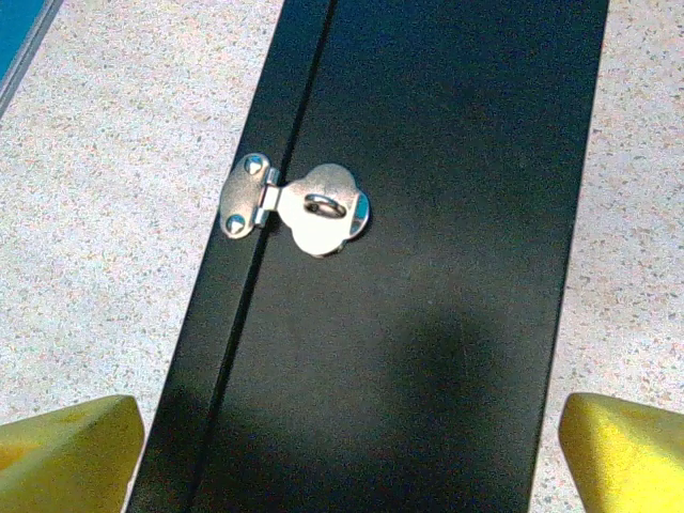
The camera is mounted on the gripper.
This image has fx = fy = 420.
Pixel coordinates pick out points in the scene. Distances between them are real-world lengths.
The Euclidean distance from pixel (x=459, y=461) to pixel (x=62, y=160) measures 41 cm.
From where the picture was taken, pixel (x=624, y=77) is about 27 cm away.
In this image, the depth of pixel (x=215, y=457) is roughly 9 cm.
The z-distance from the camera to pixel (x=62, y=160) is 37 cm.
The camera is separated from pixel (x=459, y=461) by 8 cm.
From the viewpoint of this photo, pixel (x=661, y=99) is 26 cm away.
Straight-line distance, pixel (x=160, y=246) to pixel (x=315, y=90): 25 cm.
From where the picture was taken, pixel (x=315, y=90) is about 11 cm away.
